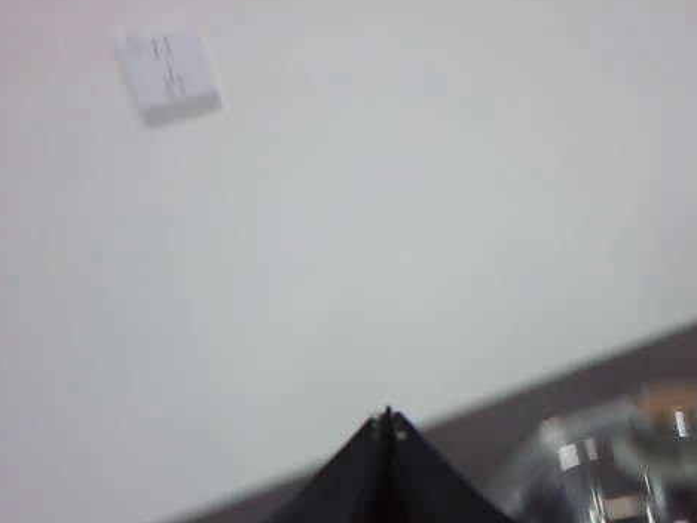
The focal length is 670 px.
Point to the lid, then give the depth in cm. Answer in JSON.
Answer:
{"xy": [673, 477], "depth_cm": 33.9}

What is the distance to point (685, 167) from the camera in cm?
88.2

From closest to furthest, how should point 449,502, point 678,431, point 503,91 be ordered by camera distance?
1. point 449,502
2. point 678,431
3. point 503,91

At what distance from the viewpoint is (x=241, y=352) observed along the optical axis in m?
0.810

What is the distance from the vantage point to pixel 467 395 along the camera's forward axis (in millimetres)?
899

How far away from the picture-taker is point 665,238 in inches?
35.49

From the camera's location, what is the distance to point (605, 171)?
0.865 metres

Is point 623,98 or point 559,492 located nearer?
point 559,492

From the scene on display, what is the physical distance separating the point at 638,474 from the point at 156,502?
0.620 metres

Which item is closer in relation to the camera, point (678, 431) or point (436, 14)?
point (678, 431)

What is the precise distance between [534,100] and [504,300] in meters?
0.253

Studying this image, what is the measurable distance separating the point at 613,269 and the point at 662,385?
6.84 inches

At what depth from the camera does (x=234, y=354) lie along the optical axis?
0.808m

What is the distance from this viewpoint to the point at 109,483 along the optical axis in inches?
31.16

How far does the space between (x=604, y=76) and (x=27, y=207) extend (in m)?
0.681

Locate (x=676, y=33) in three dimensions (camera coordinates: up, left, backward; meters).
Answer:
(0.285, -0.411, -0.843)

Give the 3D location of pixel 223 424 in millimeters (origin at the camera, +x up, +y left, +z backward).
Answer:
(-198, 151, -818)

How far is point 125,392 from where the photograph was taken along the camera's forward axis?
2.573ft
